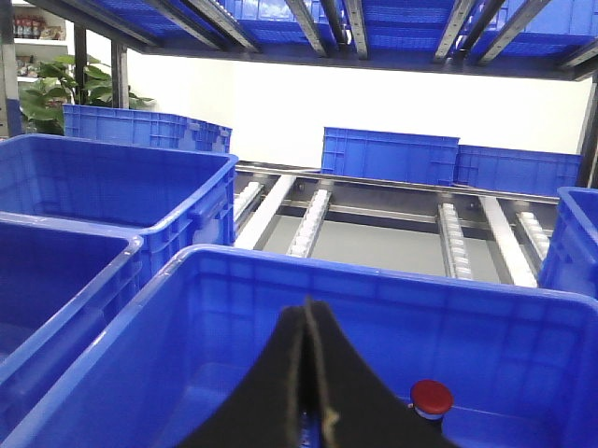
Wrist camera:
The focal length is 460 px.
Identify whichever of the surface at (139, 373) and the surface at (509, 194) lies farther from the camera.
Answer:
The surface at (509, 194)
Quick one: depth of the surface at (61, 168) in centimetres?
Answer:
89.3 centimetres
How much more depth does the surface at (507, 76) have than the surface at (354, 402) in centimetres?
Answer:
187.4 centimetres
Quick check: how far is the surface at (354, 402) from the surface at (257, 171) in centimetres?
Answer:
114.5 centimetres
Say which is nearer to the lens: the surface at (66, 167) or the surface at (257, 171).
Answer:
The surface at (66, 167)
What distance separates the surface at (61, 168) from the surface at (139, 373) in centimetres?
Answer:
61.6 centimetres
